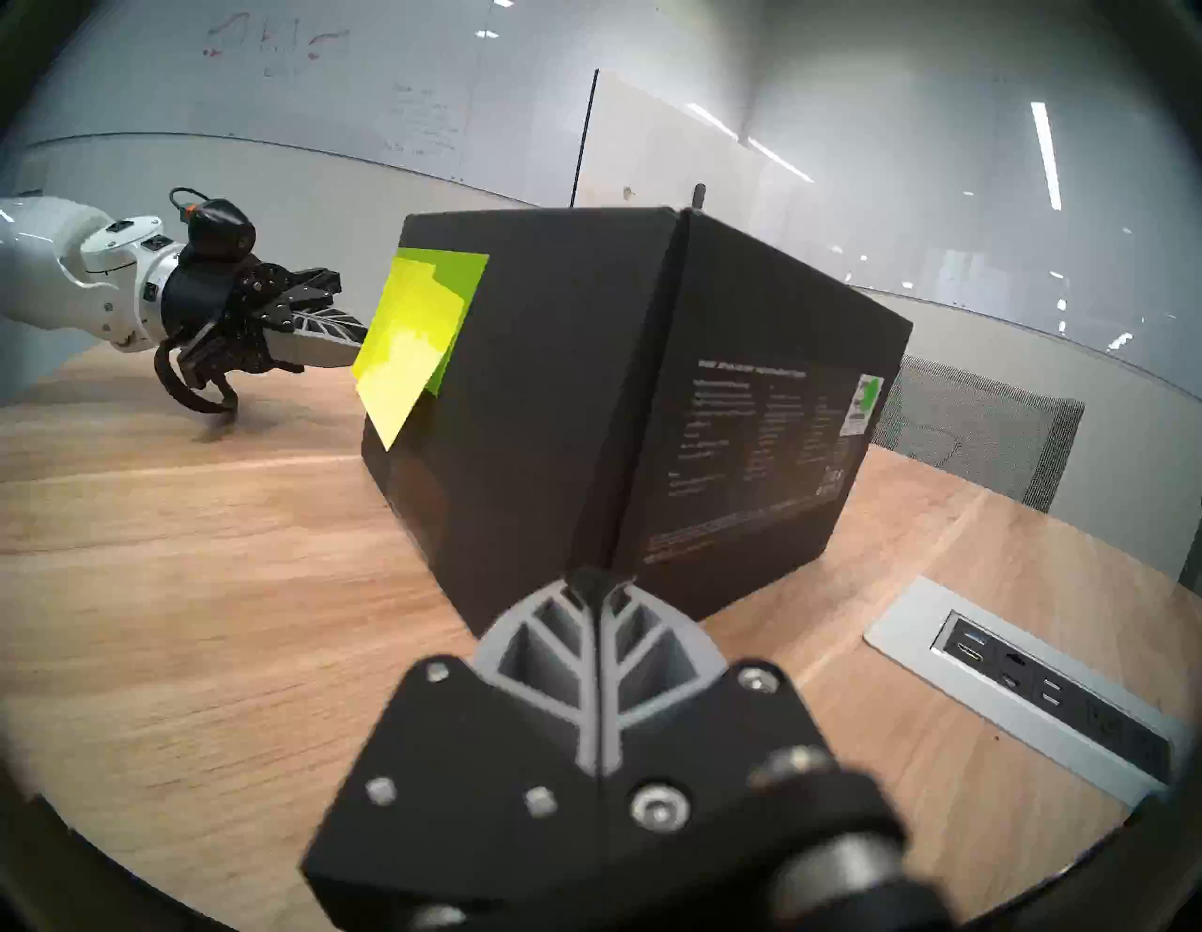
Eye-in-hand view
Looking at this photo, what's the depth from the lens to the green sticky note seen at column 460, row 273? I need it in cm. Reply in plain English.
Close to 19.4 centimetres.
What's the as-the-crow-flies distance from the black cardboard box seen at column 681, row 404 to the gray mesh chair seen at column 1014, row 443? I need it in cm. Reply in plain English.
approx 83.1 centimetres
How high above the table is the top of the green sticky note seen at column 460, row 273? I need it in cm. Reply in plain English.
It reaches 13.4 centimetres.
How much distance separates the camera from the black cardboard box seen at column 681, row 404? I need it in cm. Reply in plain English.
Roughly 13.3 centimetres from the viewpoint.
